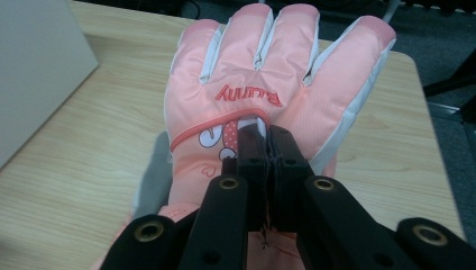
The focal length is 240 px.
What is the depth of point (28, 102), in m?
0.30
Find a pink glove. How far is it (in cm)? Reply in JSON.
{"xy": [253, 75], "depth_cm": 13.6}
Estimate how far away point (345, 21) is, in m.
1.65
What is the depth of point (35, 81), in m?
0.30
